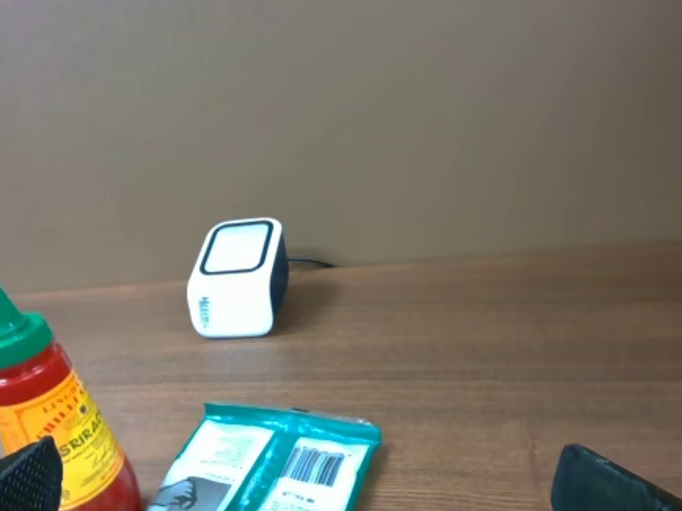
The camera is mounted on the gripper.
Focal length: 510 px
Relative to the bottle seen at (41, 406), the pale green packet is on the right in the image.
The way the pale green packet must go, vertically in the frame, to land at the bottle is up.
